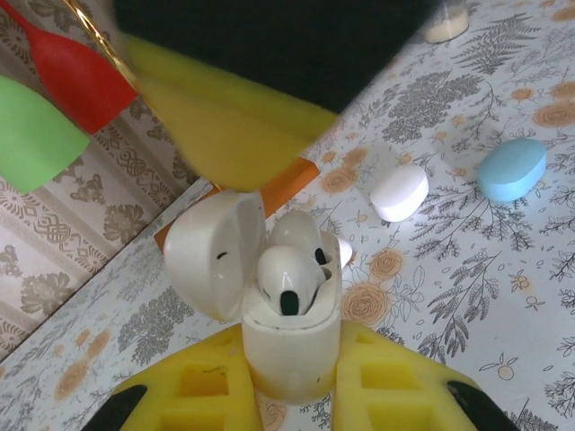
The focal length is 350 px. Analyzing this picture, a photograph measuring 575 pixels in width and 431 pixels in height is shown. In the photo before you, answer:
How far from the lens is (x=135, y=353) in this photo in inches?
14.11

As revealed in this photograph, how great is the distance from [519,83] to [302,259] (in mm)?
431

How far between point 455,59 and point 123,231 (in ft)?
1.807

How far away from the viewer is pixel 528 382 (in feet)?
0.642

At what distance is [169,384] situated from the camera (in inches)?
2.42

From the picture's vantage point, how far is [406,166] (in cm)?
33.2

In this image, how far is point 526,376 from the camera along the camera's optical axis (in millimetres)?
198

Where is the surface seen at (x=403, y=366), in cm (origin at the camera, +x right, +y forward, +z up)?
(2.2, 6.6, -2.9)

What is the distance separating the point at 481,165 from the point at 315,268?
275 millimetres

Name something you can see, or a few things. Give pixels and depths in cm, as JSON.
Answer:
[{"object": "white pebble-shaped plastic charging case", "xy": [289, 346], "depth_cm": 6.2}, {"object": "closed white rounded case", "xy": [400, 191], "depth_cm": 31.3}]

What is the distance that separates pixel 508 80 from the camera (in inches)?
15.60

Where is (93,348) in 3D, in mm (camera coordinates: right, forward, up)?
(-224, 394, -151)

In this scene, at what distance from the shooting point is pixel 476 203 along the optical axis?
0.978ft

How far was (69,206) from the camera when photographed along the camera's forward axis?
0.491 m

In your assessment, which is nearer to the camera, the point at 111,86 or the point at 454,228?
the point at 454,228

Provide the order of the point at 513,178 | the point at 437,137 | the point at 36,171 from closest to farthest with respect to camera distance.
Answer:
the point at 513,178
the point at 36,171
the point at 437,137

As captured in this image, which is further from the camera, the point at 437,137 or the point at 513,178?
the point at 437,137

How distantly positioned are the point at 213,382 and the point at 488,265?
9.69 inches
